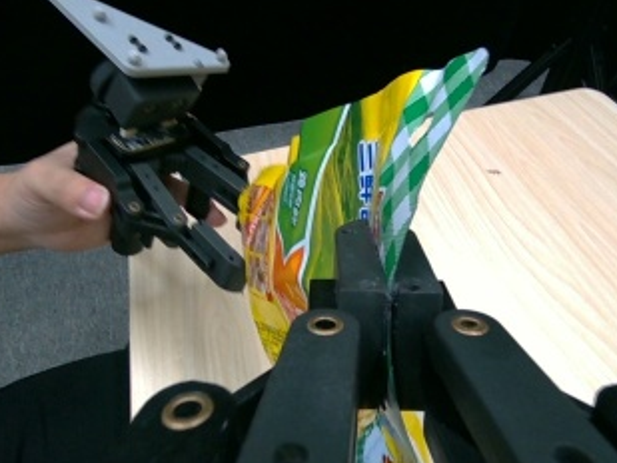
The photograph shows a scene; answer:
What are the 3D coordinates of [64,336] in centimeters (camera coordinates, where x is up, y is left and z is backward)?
(-24.8, 57.4, -105.2)

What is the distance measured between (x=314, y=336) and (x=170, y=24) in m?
1.190

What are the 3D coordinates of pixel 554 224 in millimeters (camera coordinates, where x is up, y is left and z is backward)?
(7, -238, -405)

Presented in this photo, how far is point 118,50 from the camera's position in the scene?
209 millimetres

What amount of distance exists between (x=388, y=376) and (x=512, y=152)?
1.511 ft

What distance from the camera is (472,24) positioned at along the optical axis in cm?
128.8

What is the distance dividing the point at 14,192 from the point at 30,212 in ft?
0.050

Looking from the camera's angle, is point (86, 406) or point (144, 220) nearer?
point (144, 220)

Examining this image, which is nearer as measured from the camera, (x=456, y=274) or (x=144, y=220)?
(x=144, y=220)

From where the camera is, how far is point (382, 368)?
0.266 feet

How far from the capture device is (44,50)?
1076mm

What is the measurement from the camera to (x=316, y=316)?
0.244 ft

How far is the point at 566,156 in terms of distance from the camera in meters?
0.464

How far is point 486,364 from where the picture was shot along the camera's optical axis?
61 mm

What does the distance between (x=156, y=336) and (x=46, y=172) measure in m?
0.154

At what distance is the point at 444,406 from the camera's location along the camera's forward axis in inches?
2.75

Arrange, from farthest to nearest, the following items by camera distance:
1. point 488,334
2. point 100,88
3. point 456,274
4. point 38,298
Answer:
point 38,298, point 456,274, point 100,88, point 488,334

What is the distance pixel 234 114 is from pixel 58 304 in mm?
706

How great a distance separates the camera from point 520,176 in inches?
17.63

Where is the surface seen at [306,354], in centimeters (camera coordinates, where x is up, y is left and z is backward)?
(-1.8, 0.0, -6.5)

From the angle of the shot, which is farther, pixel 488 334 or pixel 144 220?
pixel 144 220

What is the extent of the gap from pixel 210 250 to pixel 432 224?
0.251 meters

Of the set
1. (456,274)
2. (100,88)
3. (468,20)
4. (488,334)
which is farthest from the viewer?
(468,20)
